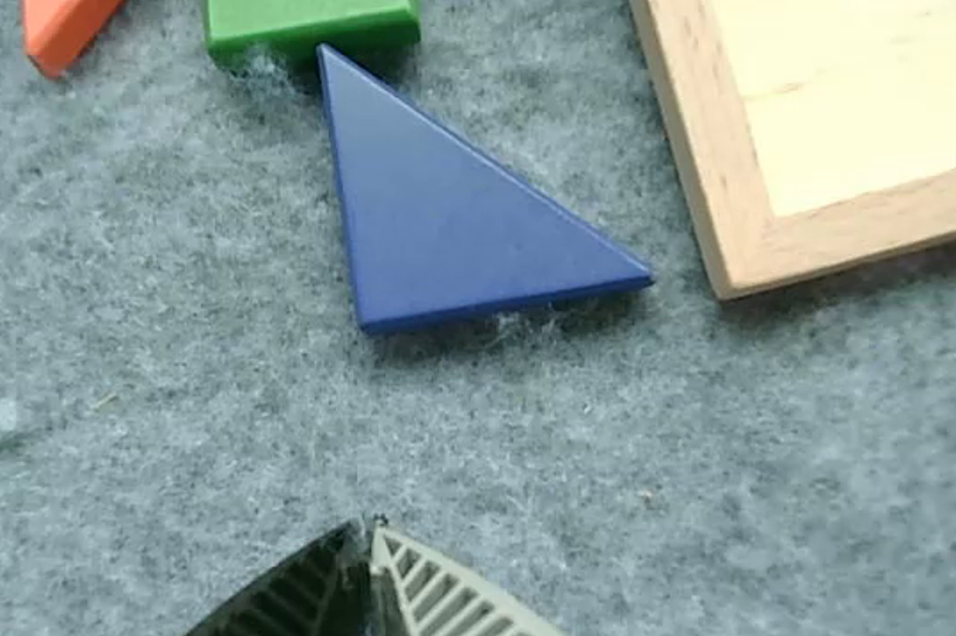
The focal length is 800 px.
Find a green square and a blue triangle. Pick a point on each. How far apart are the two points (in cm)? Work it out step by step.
Green square: pixel (290, 25), depth ≈ 13.0 cm
Blue triangle: pixel (452, 238), depth ≈ 12.6 cm
Gap in the image plane ≈ 4.4 cm
Depth gap = 13.0 - 12.6 = 0.4 cm
Distance = √(gap in the image plane² + depth gap²) = √(4.4² + 0.4²) = 4.4 cm
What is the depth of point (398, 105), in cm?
12.8
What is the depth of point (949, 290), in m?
0.13
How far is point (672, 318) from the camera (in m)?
0.13
